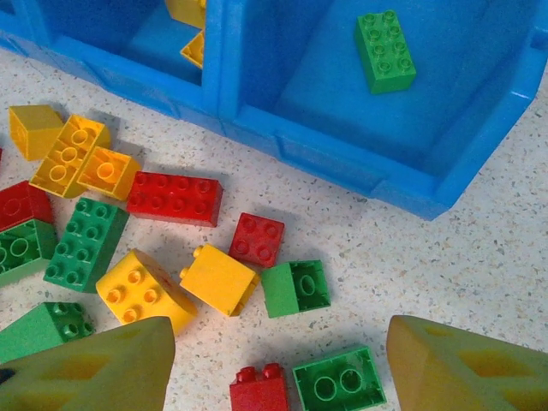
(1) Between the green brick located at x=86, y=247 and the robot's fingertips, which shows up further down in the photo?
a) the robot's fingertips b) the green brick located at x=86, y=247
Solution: a)
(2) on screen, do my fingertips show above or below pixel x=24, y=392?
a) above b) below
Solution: a)
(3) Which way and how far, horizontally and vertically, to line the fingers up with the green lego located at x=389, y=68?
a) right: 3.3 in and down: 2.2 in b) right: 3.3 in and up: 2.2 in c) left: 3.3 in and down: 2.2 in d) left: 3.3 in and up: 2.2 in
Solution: b)
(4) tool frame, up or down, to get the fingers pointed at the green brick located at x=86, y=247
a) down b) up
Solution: a)
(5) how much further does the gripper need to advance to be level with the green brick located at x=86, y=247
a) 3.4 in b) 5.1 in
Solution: b)
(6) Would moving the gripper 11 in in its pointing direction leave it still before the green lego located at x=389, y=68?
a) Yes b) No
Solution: b)
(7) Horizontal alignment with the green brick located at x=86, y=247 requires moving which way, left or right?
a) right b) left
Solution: b)
